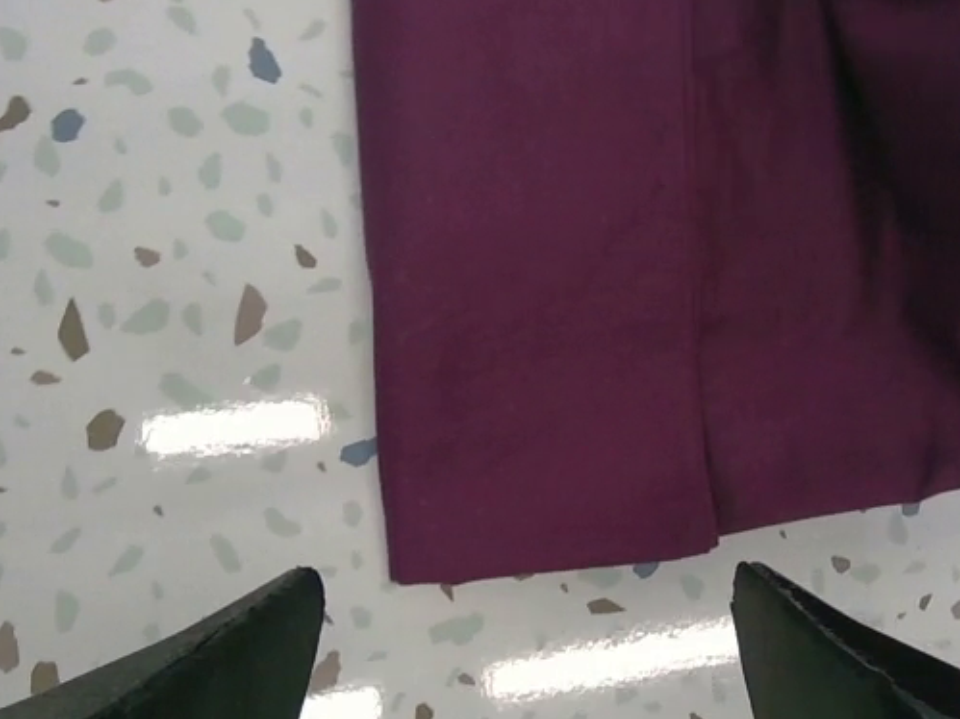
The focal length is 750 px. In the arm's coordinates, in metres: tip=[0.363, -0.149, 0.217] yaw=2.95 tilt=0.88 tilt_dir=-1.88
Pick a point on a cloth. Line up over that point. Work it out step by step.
Cloth: pixel (732, 262)
Where the gripper would land: (489, 520)
Gap right in the picture: about 0.109 m
Gap up in the picture: about 0.117 m
Picture right, in the arm's axes = (cos(yaw), sin(yaw)) = (cos(2.95), sin(2.95)) = (-0.982, 0.190)
Picture up, in the arm's axes = (-sin(yaw), cos(yaw)) = (-0.190, -0.982)
Move = gap right * picture right + gap up * picture up = 0.109 * (-0.982, 0.190) + 0.117 * (-0.190, -0.982) = (-0.129, -0.094) m
New position = tip + move = (0.363, -0.149) + (-0.129, -0.094) = (0.234, -0.243) m
Length of the move = sqrt((-0.129)^2 + (-0.094)^2) = 0.160 m
Lined up before the move (within 0.02 m)? 0.160 >= 0.02, so no
